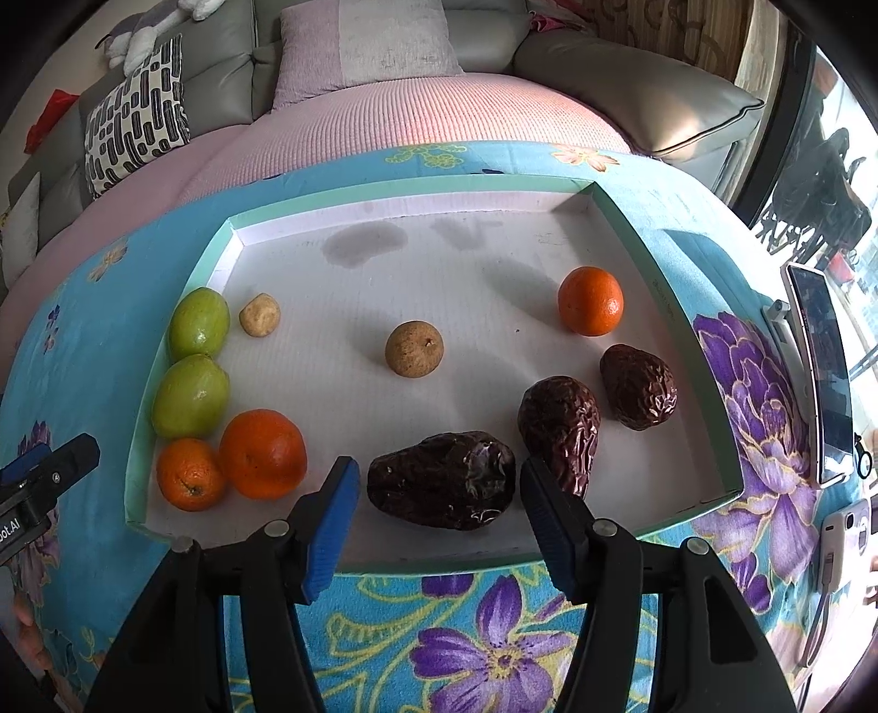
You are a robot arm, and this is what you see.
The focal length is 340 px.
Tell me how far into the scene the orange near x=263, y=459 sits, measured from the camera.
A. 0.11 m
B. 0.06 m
A
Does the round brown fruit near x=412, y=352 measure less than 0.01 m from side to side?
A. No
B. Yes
A
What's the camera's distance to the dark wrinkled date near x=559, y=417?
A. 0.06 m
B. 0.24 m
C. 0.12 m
C
